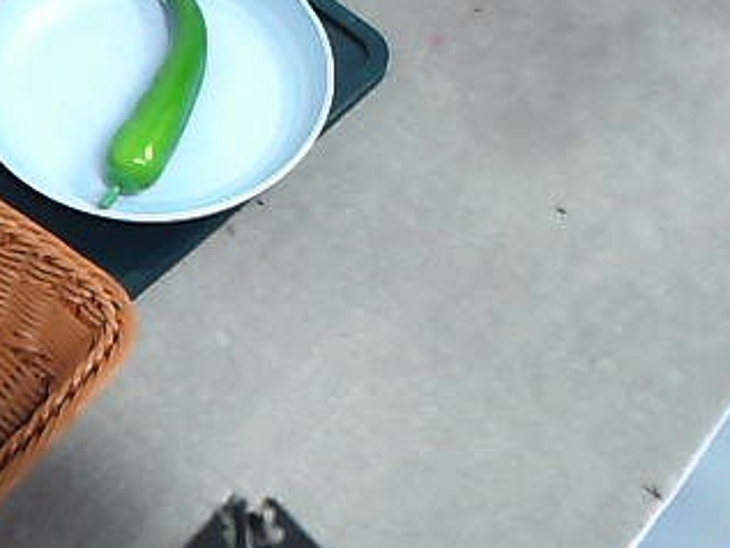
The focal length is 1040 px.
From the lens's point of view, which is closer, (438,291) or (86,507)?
(86,507)

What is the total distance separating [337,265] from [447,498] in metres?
0.13

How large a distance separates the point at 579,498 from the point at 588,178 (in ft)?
0.62

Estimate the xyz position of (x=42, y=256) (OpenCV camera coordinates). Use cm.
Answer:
(-14.8, -0.8, 47.0)

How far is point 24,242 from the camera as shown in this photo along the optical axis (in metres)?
0.47

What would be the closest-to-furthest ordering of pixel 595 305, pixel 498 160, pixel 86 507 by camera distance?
1. pixel 86 507
2. pixel 595 305
3. pixel 498 160

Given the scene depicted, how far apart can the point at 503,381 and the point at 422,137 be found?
153 mm

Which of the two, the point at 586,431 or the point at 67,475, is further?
the point at 586,431

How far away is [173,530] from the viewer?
1.530 ft

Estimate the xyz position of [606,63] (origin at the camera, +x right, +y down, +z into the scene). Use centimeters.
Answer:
(14.1, -12.4, 64.6)

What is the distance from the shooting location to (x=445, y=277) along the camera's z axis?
555 millimetres

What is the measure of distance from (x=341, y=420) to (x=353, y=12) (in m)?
0.27

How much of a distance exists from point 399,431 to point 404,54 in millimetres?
240

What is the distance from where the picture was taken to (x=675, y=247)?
585mm

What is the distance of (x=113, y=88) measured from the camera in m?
0.58

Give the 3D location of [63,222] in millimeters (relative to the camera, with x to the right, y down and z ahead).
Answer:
(-158, -28, 537)

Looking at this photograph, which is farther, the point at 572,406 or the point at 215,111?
the point at 215,111

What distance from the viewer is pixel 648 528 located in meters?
0.50

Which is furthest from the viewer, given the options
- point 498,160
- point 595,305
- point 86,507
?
point 498,160

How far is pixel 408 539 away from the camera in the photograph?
48.0cm

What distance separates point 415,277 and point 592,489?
0.14 metres

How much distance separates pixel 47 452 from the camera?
1.556 feet

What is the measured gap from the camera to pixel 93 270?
1.553 feet
